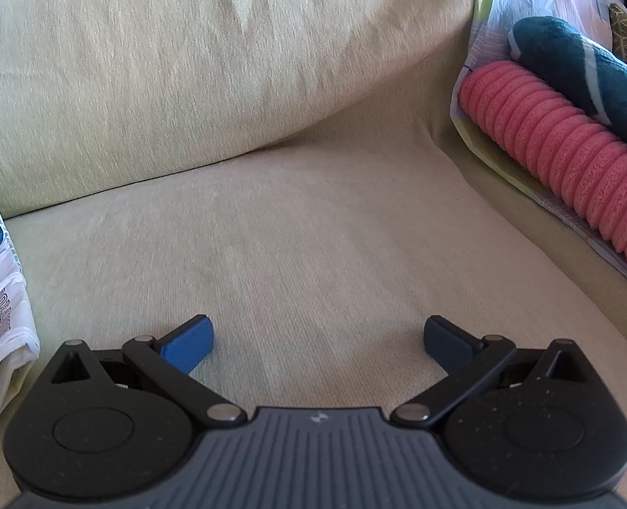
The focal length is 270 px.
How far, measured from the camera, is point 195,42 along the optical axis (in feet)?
0.555

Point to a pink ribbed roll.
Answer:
[578,167]

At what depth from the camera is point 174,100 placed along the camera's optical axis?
0.641 ft

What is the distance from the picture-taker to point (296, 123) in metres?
0.256

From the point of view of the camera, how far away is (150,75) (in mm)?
173

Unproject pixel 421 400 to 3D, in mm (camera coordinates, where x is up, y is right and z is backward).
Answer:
(-41, 29, -63)

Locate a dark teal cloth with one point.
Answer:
(595, 72)

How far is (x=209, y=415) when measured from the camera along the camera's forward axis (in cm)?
5.8

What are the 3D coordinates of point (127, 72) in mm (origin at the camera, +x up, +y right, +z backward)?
(165, -176, -163)

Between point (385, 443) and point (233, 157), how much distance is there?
0.270m

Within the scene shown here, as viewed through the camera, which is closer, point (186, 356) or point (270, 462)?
point (270, 462)

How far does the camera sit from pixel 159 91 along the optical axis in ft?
0.607

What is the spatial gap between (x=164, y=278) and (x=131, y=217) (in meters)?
0.082

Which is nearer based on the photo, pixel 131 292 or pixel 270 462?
pixel 270 462

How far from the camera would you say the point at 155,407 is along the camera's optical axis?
2.20 inches

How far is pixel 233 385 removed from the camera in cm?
11.6

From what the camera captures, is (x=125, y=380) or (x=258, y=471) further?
(x=125, y=380)

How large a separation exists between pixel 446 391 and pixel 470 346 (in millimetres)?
37

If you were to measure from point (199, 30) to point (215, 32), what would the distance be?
0.64 inches
